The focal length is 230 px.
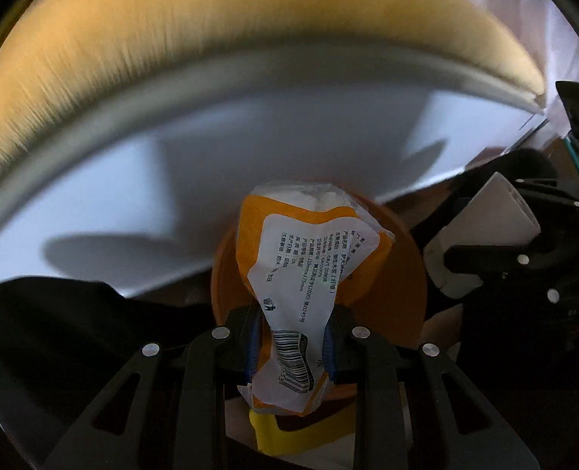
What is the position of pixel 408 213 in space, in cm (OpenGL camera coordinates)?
(31.5, 5.6, -55.7)

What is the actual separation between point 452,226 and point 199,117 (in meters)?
0.17

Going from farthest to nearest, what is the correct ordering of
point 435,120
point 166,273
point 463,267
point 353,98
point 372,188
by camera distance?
point 372,188 → point 166,273 → point 435,120 → point 353,98 → point 463,267

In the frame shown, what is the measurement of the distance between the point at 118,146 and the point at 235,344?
12.6cm

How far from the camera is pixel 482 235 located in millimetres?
102

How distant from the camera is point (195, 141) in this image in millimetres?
136

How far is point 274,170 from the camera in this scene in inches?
8.53

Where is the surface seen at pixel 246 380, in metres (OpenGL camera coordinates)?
(-0.014, -0.047, -0.064)

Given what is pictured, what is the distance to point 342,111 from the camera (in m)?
0.17

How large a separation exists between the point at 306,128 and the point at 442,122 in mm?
220

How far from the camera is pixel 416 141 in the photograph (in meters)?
0.28

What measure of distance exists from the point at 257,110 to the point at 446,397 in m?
0.17

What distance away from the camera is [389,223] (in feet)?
0.86

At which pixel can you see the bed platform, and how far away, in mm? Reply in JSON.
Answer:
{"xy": [176, 185], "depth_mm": 171}

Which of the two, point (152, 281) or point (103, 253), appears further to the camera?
point (152, 281)

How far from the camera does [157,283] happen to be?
1.143 ft

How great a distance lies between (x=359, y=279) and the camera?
0.11 meters

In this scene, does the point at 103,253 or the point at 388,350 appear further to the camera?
the point at 103,253

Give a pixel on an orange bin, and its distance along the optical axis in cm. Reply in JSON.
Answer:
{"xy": [396, 286], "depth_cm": 28.2}
